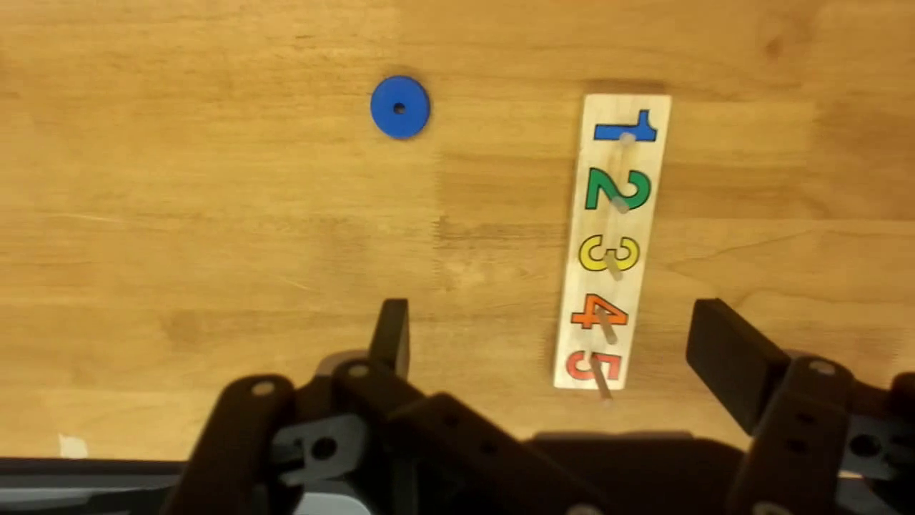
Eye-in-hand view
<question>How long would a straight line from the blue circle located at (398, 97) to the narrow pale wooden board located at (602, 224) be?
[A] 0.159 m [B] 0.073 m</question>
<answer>A</answer>
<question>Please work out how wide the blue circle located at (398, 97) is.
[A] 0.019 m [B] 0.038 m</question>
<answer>B</answer>
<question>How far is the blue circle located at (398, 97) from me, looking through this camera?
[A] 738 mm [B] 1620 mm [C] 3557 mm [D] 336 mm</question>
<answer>D</answer>
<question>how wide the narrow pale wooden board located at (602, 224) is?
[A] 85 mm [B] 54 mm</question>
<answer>B</answer>
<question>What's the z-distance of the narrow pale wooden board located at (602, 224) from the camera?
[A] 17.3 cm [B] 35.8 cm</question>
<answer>B</answer>
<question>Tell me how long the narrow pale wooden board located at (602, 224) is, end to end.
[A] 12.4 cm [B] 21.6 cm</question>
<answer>B</answer>
